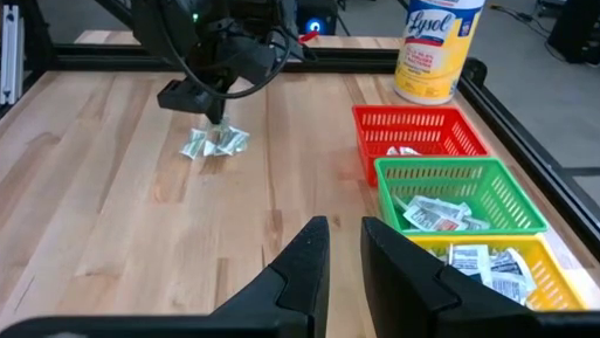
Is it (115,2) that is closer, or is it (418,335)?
(418,335)

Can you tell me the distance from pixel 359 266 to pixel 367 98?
1.145 feet

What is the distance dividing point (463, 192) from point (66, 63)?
2.183 feet

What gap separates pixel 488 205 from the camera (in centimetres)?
43.4

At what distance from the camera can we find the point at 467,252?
0.329 meters

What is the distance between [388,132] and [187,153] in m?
0.275

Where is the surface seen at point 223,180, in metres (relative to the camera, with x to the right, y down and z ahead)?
(-0.092, 0.014, 0.471)

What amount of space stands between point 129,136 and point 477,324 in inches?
21.76

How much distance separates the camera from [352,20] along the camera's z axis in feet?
10.681

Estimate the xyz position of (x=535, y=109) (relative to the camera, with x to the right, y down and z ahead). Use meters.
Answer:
(1.592, -0.404, 2.490)

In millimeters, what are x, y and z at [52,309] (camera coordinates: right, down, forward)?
(-213, 121, 334)

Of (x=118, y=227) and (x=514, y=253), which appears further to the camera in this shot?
(x=118, y=227)

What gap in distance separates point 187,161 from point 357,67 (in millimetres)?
382

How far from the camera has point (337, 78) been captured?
0.697 metres

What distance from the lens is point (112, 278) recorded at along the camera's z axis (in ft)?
1.180

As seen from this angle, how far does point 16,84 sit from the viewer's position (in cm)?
59.6

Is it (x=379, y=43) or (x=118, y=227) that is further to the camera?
(x=379, y=43)

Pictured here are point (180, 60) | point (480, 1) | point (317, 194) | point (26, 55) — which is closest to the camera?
point (180, 60)

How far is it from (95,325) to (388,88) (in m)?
0.686

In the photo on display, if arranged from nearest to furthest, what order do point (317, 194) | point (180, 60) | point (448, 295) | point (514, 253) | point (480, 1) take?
1. point (448, 295)
2. point (514, 253)
3. point (180, 60)
4. point (317, 194)
5. point (480, 1)

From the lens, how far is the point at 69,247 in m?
0.386

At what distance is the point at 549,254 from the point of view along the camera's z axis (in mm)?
328

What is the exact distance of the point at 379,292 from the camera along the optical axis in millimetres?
86
